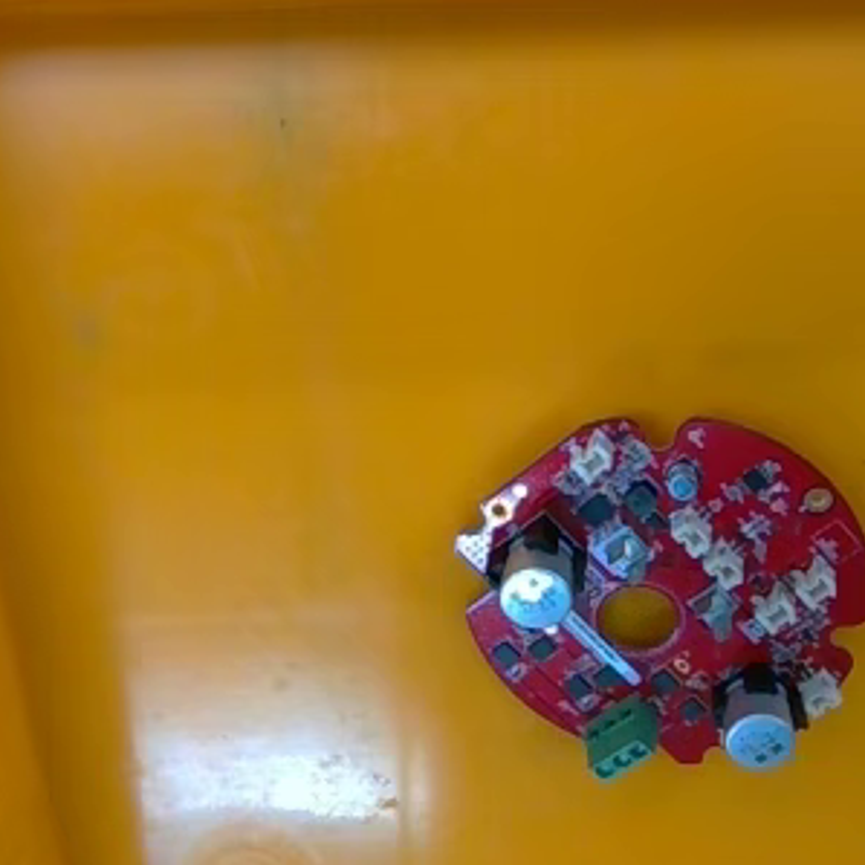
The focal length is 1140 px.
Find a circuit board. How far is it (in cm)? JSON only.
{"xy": [744, 545], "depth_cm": 24.8}
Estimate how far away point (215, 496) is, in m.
0.25
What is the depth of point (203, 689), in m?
0.27
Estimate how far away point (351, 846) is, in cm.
29.2
